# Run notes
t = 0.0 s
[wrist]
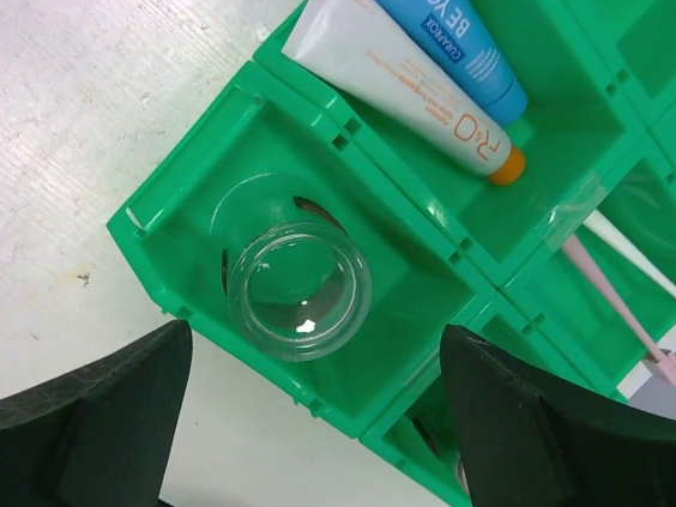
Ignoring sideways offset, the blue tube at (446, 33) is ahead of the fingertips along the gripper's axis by 6.9 inches.
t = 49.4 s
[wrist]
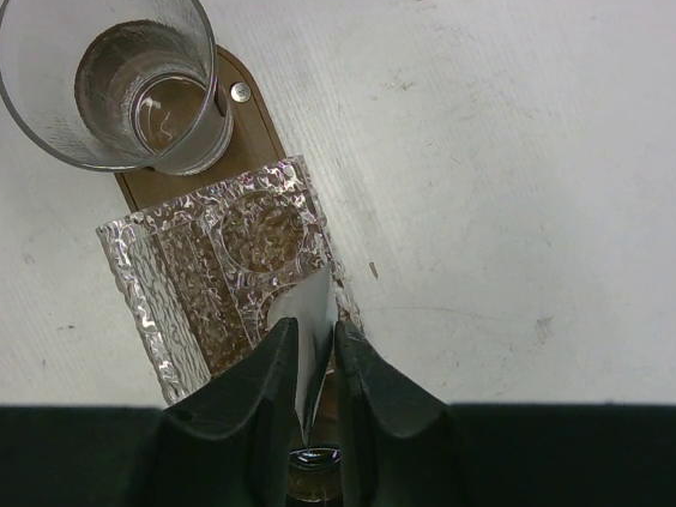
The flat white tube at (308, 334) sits 0.7 inches from the gripper's fingertips.
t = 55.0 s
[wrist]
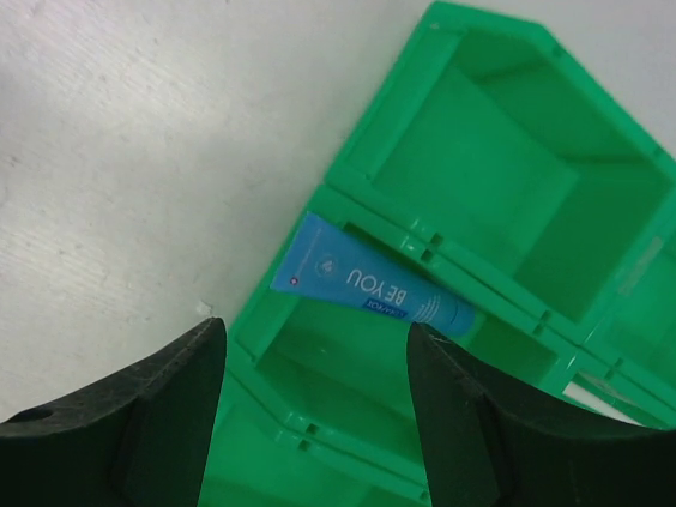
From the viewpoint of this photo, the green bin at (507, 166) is 12.9 inches away.
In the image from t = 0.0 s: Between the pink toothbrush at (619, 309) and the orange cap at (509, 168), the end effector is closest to the orange cap.
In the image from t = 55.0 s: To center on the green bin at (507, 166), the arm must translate right.
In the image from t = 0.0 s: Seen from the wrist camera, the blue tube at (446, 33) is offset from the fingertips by 2.7 inches right.
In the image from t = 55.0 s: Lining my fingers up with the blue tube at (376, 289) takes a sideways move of 1.3 inches right.
